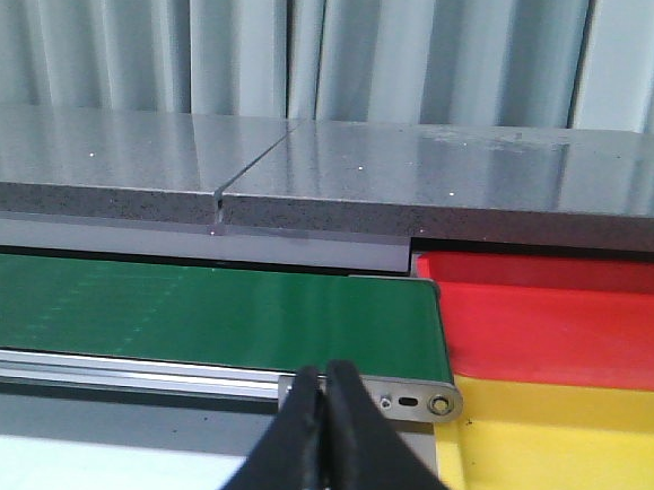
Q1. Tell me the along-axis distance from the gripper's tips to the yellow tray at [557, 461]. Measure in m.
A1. 0.21 m

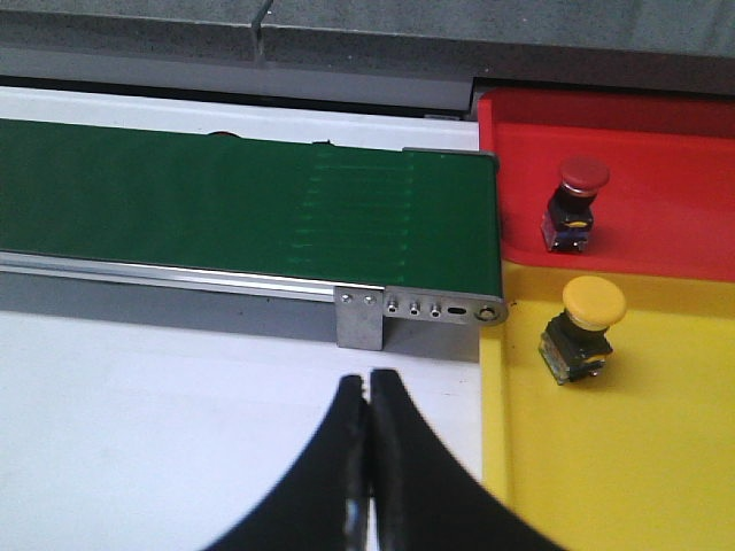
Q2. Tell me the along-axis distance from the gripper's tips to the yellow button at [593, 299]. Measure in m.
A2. 0.22 m

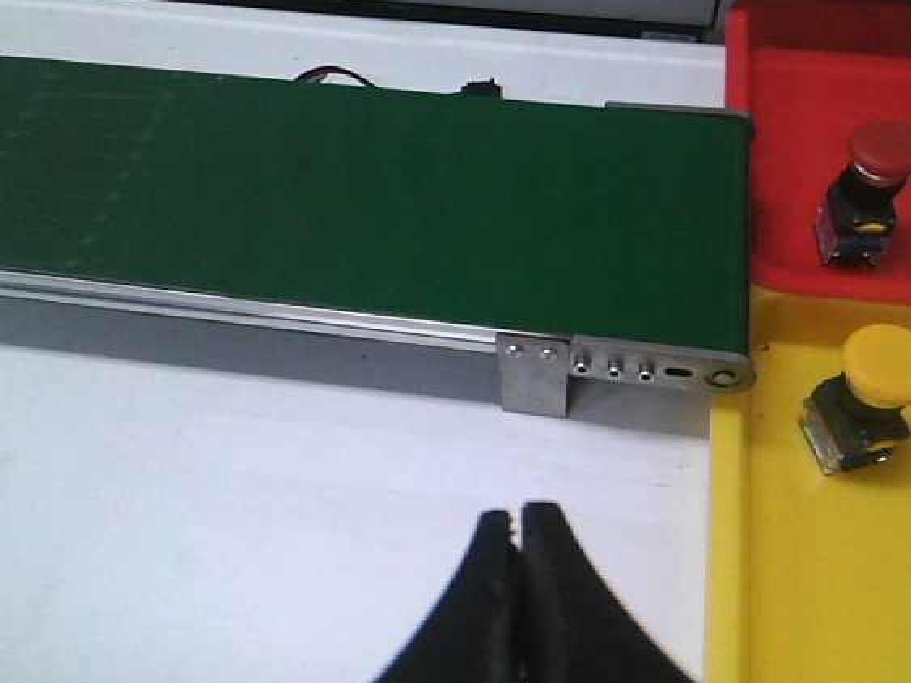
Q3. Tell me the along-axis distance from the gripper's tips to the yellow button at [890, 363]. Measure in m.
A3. 0.20 m

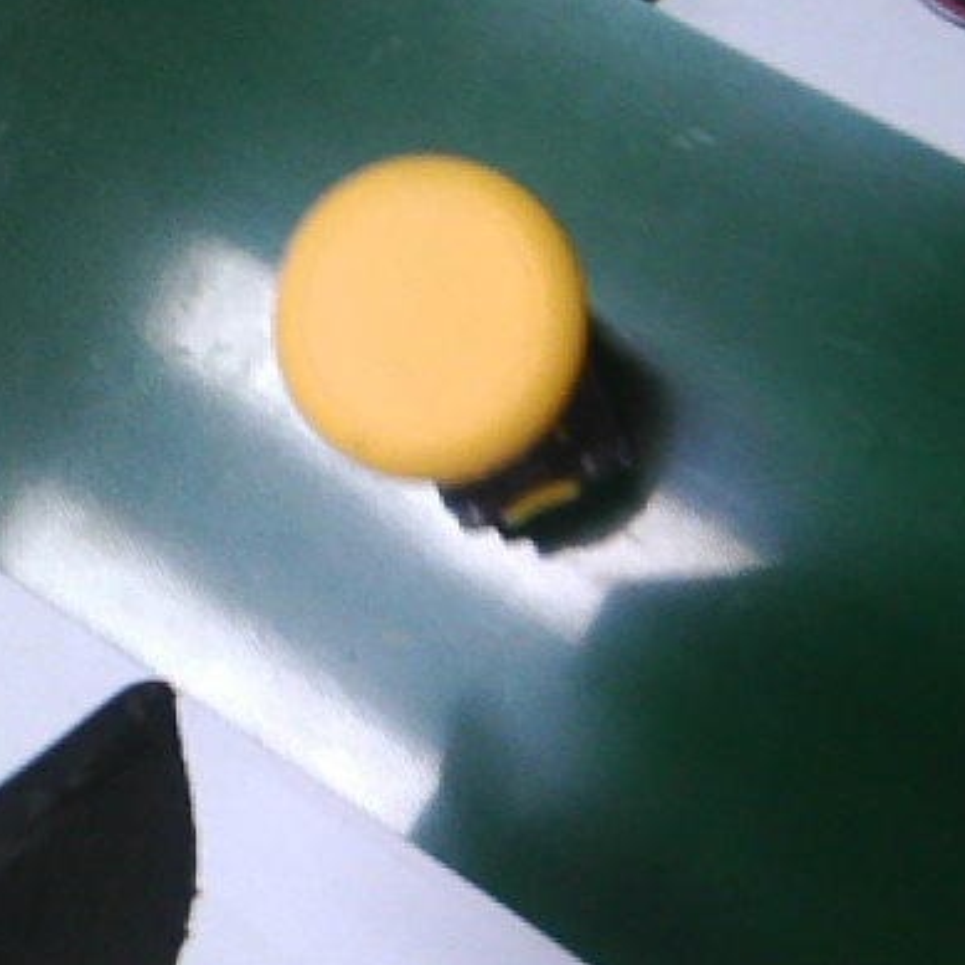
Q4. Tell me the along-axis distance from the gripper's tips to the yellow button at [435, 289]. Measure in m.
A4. 0.04 m

